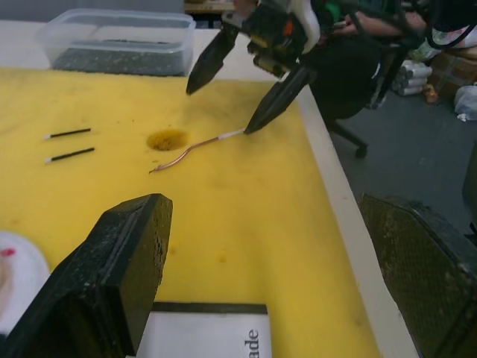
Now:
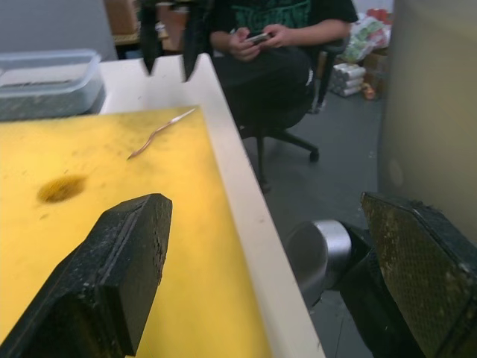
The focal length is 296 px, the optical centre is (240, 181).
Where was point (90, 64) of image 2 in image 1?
[188, 29]
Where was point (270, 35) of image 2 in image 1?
[347, 23]
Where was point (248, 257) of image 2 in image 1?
[339, 229]
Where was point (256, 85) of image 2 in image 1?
[321, 71]
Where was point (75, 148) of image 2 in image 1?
[175, 106]
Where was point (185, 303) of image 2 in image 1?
[285, 257]
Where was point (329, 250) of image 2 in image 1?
hidden
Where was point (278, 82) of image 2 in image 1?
[344, 71]
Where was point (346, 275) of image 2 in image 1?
hidden
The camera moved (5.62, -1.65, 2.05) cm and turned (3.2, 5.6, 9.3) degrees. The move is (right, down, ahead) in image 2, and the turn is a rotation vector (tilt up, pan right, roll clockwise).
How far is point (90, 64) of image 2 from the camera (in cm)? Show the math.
In image 1: (188, 29)
Lens distortion: small
Corrected for the turn = (188, 29) rotated by (-3.2, -5.6, -9.3) degrees = (137, 58)
Disparity in x = 137 - 90 = 47 px
Pixels from centre = 137 - 240 = -103 px
Depth = (focal length × move right - pixels from centre × move ahead) / disparity = (296 × 5.62 - (-103) × 2.05) / 47 = (1663.52 - (-211.15)) / 47 = 1874.67 / 47 = 39.9 cm
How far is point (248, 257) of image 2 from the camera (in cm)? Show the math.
In image 1: (339, 229)
Lens distortion: small
Corrected for the turn = (339, 229) rotated by (-3.2, -5.6, -9.3) degrees = (316, 230)
Disparity in x = 316 - 248 = 68 px
Pixels from centre = 316 - 240 = 76 px
Depth = (focal length × move right - pixels from centre × move ahead) / disparity = (296 × 5.62 - 76 × 2.05) / 68 = (1663.52 - 155.8) / 68 = 1507.72 / 68 = 22.2 cm
